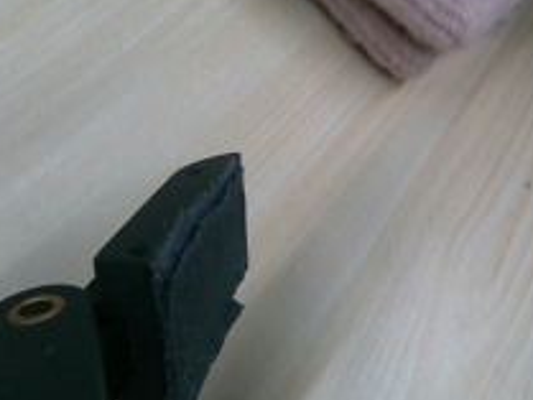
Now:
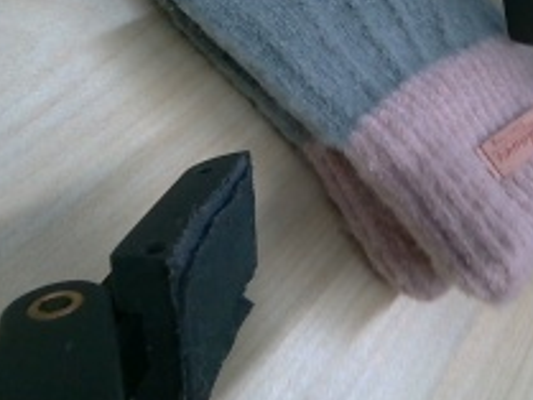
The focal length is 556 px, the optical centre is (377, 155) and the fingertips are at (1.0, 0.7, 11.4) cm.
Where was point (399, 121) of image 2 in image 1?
out of view
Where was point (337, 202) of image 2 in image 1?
[341, 20]
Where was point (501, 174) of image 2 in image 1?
out of view
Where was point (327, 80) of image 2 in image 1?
out of view
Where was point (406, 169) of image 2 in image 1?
out of view
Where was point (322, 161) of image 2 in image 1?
out of view
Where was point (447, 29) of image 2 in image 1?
out of view
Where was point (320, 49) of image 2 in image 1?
out of view
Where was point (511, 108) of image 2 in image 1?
out of view
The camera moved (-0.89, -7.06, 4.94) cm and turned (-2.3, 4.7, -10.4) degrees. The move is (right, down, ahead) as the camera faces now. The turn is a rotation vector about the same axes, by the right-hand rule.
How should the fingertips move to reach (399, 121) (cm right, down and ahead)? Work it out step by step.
Same point in image 1: out of view, so can't triangulate
Estimated depth ≈ 13.9 cm
Right of the camera = (x − centre x) × depth / focal length = (399 − 377) × 13.9 / 556 = 0.6 cm
Down from the camera = (y − centre y) × depth / focal length = (121 − 155) × 13.9 / 556 = -0.9 cm
From the fingertips = (right, down, depth) − fingertips = (0.6, -0.9, 13.9) − (1.0, 0.7, 11.4) = (-0.4, -1.6, 2.5) cm
Between the fingers? no
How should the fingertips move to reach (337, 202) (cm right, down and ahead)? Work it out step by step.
Same point in image 1: (341, 20)
Lens distortion: small
Without the rotation = (341, 20) rotated by (2.3, -4.7, 10.4) degrees = (322, -13)
Parallax in y = -13 − 202 = -215 px
Pixels from centre = -13 − 155 = -168 px
Depth = (focal length × move down − pixels from centre × move ahead) / parallax = (556 × (-7.06) − (-168) × 4.94) / (-215) = (-3925.36 − (-829.92)) / (-215) = -3095.44 / (-215) = 14.4 cm
Right of the camera = (x − centre x) × depth / focal length = (337 − 377) × 14.4 / 556 = -1.0 cm
Down from the camera = (y − centre y) × depth / focal length = (202 − 155) × 14.4 / 556 = 1.2 cm
From the fingertips = (right, down, depth) − fingertips = (-1.0, 1.2, 14.4) − (1.0, 0.7, 11.4) = (-2.0, 0.5, 3.0) cm
Between the fingers? no
